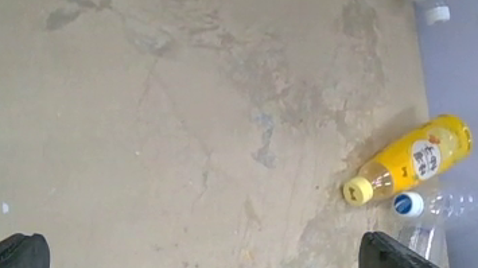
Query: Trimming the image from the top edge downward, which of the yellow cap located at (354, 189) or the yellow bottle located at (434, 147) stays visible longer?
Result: The yellow cap.
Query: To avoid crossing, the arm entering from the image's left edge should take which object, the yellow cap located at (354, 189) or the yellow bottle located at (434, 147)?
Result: The yellow cap.
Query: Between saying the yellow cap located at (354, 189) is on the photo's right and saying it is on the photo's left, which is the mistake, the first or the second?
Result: The second.
